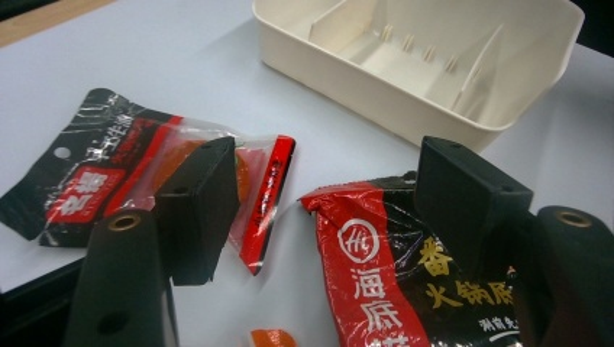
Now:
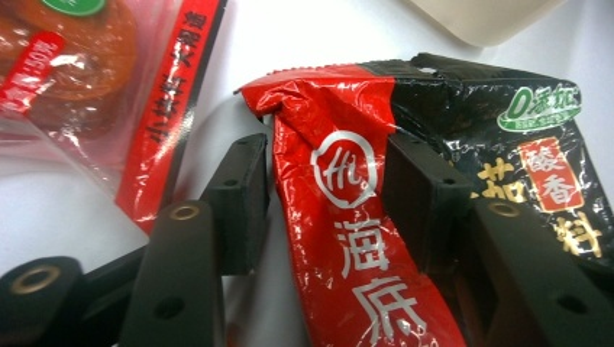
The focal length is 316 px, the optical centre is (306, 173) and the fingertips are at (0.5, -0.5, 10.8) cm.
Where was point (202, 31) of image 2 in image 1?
[280, 169]
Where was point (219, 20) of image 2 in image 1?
[289, 162]
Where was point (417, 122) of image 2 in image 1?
[405, 212]
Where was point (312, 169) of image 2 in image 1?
[338, 239]
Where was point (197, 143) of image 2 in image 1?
[277, 227]
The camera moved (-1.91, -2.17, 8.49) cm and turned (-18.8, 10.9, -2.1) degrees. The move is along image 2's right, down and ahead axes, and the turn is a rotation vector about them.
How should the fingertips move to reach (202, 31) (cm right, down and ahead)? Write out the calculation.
Same point in image 1: (280, 169)
Lens distortion: small
With the camera's turn undone = (280, 169) rotated by (18.8, -10.9, 2.1) degrees = (216, 56)
Shift in y = 56 - 31 = 25 px
Pixels from centre = 56 - 173 = -117 px
Depth = (focal length · move down - pixels from centre · move ahead) / shift = (316 · (-2.17) - (-117) · 8.49) / 25 = (-685.72 - (-993.33)) / 25 = 307.61 / 25 = 12.3 cm
Right of the camera = (x - centre x) · depth / focal length = (202 - 306) · 12.3 / 316 = -4.0 cm
Down from the camera = (y - centre y) · depth / focal length = (31 - 173) · 12.3 / 316 = -5.5 cm
Offset = (right, down, depth) - fingertips = (-4.0, -5.5, 12.3) - (0.5, -0.5, 10.8) = (-4.5, -5.0, 1.5) cm
Between the fingers? no
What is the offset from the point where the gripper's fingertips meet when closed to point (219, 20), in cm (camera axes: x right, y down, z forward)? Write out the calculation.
Same point in image 1: (289, 162)
Lens distortion: small
With the camera's turn undone = (289, 162) rotated by (18.8, -10.9, 2.1) degrees = (226, 49)
Shift in y = 49 - 20 = 29 px
Pixels from centre = 49 - 173 = -124 px
Depth = (focal length · move down - pixels from centre · move ahead) / shift = (316 · (-2.17) - (-124) · 8.49) / 29 = (-685.72 - (-1052.76)) / 29 = 367.04 / 29 = 12.7 cm
Right of the camera = (x - centre x) · depth / focal length = (219 - 306) · 12.7 / 316 = -3.5 cm
Down from the camera = (y - centre y) · depth / focal length = (20 - 173) · 12.7 / 316 = -6.1 cm
Offset = (right, down, depth) - fingertips = (-3.5, -6.1, 12.7) - (0.5, -0.5, 10.8) = (-4.0, -5.6, 1.9) cm
Between the fingers? no
